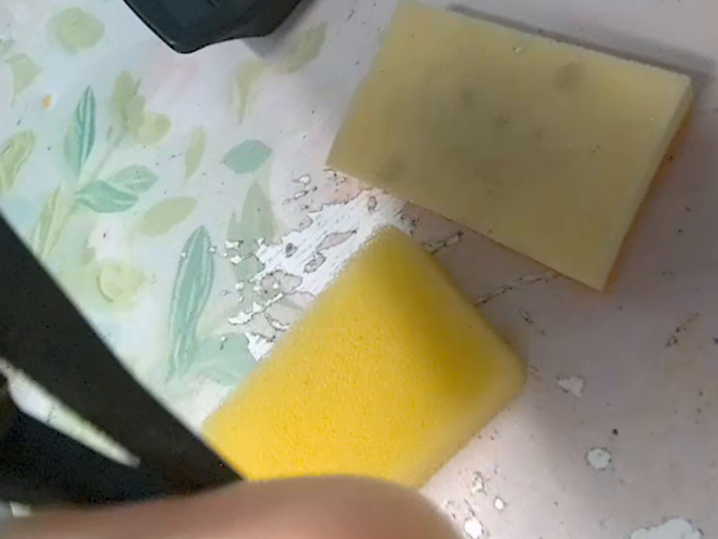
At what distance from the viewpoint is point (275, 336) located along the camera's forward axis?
311 mm

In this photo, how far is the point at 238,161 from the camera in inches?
13.38

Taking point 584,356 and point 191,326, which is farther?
point 191,326

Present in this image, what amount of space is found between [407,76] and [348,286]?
0.080 m

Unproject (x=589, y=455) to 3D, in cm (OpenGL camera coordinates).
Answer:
(7.5, -5.6, -24.3)

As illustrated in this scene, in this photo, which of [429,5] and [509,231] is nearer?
[509,231]

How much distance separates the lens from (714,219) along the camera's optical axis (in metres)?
0.239

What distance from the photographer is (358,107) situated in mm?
288

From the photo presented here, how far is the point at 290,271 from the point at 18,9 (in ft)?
0.912

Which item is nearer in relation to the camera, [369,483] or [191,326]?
[369,483]

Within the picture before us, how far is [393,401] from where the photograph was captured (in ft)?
0.817

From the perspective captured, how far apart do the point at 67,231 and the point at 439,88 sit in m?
0.223

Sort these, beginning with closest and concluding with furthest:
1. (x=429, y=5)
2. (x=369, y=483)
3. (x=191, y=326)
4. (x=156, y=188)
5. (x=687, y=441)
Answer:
(x=369, y=483) < (x=687, y=441) < (x=429, y=5) < (x=191, y=326) < (x=156, y=188)

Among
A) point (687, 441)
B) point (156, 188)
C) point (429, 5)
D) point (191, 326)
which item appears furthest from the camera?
point (156, 188)

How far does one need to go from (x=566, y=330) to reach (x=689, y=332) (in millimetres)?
38

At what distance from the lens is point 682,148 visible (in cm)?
24.8

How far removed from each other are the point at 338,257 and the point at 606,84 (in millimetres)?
121

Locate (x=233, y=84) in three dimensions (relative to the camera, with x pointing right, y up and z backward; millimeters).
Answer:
(-61, 84, -351)

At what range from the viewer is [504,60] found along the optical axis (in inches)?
10.32

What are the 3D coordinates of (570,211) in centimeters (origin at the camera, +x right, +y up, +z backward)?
(6.9, 1.8, -24.0)

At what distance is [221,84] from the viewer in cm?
35.4

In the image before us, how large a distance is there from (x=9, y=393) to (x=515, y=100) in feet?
0.634

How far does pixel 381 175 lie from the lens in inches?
10.92
